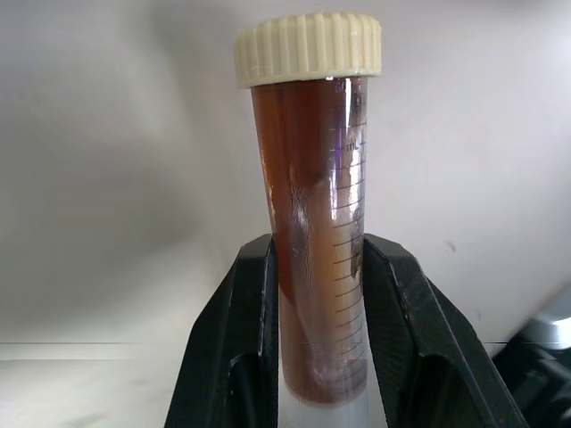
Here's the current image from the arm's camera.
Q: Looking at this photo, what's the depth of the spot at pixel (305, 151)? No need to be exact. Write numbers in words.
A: seventy-six millimetres
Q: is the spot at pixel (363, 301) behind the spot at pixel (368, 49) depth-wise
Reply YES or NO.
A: YES
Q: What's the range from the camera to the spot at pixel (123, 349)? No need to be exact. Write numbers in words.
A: one hundred twenty-one millimetres
